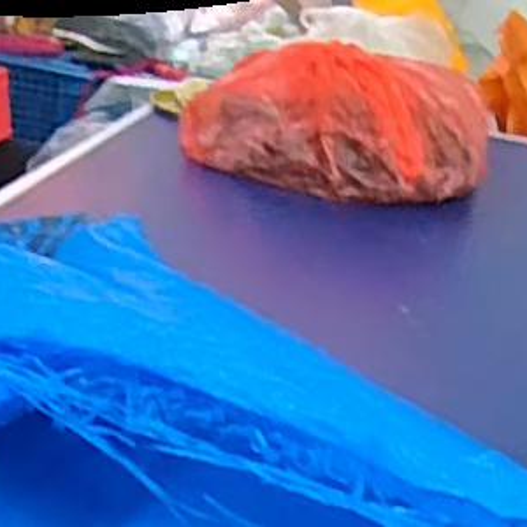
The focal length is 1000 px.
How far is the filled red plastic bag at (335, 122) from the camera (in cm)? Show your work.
Endpoints: (186, 102), (483, 175)
True size ≈ 35.6 cm
Size in the image = sqrt((483 - 186)^2 + (175 - 102)^2) = 306 px
Distance from the camera = focal length * true size / size in the image = 1000 * 35.6 / 306 = 116.3 cm
